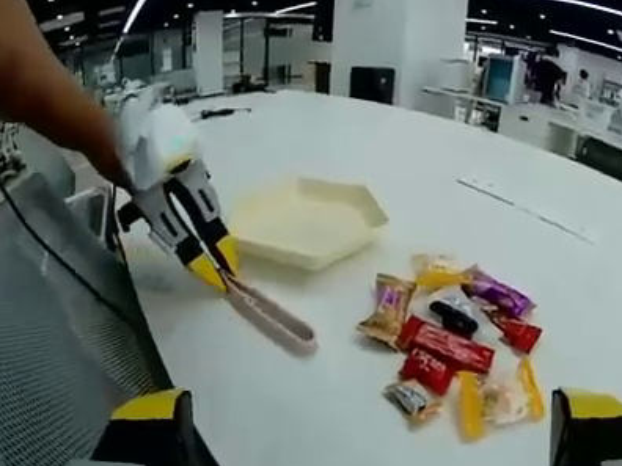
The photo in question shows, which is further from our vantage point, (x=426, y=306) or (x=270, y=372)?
(x=426, y=306)

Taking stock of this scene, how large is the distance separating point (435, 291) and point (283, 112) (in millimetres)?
1104

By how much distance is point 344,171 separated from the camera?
0.644 metres

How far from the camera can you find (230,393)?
0.236m

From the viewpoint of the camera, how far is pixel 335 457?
0.613 feet

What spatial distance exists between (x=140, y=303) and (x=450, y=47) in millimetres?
3726

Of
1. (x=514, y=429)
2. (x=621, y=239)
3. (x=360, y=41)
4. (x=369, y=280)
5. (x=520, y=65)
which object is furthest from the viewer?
(x=360, y=41)

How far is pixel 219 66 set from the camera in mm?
5958

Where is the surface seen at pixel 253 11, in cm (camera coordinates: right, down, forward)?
(-140.9, -459.5, 577.8)

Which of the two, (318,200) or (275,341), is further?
(318,200)

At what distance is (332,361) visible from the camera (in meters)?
0.261

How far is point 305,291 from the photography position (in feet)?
1.121

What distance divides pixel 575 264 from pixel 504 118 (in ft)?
7.332

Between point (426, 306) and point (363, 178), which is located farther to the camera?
point (363, 178)

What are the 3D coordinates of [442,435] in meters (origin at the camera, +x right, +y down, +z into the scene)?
(0.088, 0.145, 0.191)

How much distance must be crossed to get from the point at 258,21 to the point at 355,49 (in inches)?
150.71

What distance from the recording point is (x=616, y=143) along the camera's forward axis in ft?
4.839

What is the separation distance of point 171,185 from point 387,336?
0.256 meters

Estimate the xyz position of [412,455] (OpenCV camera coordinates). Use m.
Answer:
(0.062, 0.152, 0.181)

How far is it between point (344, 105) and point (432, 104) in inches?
86.33

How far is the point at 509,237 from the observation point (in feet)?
1.379

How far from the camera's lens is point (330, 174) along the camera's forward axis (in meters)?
0.630

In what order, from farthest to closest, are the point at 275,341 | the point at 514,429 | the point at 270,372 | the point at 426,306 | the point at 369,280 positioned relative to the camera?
1. the point at 369,280
2. the point at 426,306
3. the point at 275,341
4. the point at 270,372
5. the point at 514,429
